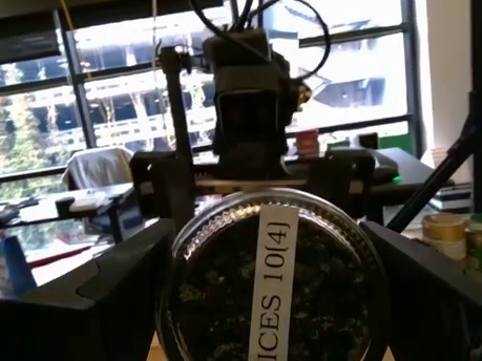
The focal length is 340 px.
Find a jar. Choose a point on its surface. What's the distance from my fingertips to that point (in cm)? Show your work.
Where the fingertips would meet: at (268, 235), depth ≈ 11.0 cm
Jar: at (337, 319), depth ≈ 7.9 cm
Forward = object depth - fingertip depth = 7.9 - 11.0 = -3.1 cm
Right of the fingertips ≈ 1.3 cm
Down from the fingertips ≈ 1.5 cm
Distance = √(forward² + right² + down²) = √((-3.1)² + 1.3² + 1.5²) = 3.7 cm
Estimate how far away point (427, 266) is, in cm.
7.3
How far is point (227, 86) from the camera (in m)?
0.244
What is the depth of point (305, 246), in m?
0.079
